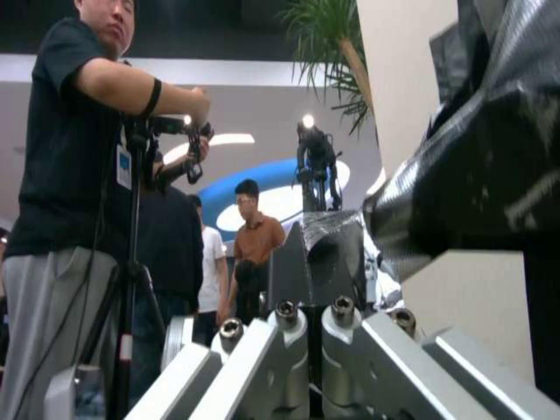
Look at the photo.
Compared to the point at (408, 69), how much farther from the lens is the point at (176, 58) in mm?
=> 3920 millimetres
Which one's further back, the point at (209, 38) or the point at (512, 354)?
=> The point at (209, 38)
Compute the depth of the point at (221, 20) in camera coordinates. Report lengths in mm.
=> 4688 millimetres
Give me the range from the camera to the point at (452, 310). Report lengths in mm.
=> 498 millimetres
depth from camera for the point at (479, 326)
Report lengths in mm.
=> 438 millimetres
